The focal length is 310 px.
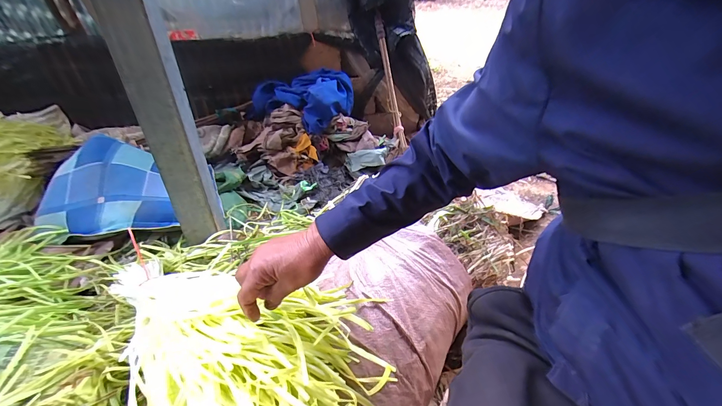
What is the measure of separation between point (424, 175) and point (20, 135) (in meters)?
1.591

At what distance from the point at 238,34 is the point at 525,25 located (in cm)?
163.0

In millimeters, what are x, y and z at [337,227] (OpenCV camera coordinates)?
(-32, 32, 410)

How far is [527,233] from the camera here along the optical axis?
1080 millimetres

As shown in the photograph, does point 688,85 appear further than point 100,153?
No

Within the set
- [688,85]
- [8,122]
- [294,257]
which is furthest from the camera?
[8,122]

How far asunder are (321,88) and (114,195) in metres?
0.822

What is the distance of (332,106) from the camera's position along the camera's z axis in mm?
1316

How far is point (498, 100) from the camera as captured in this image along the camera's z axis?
0.263m

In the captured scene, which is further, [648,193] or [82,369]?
[82,369]

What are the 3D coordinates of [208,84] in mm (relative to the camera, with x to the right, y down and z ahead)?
(-645, -502, 1311)

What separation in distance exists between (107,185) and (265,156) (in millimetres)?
592

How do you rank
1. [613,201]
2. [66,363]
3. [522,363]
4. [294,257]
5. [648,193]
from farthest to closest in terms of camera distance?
[66,363]
[294,257]
[522,363]
[613,201]
[648,193]

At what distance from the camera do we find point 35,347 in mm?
544

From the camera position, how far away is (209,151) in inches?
54.24

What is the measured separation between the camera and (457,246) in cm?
63.9

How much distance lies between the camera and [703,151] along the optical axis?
0.484 feet

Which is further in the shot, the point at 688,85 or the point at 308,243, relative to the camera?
the point at 308,243

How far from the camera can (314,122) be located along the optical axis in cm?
132.0

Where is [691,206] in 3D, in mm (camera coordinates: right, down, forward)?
(173, 2, 163)

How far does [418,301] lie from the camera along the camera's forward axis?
54.4 centimetres

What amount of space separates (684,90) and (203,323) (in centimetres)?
56.0

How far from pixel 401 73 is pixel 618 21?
1.479m
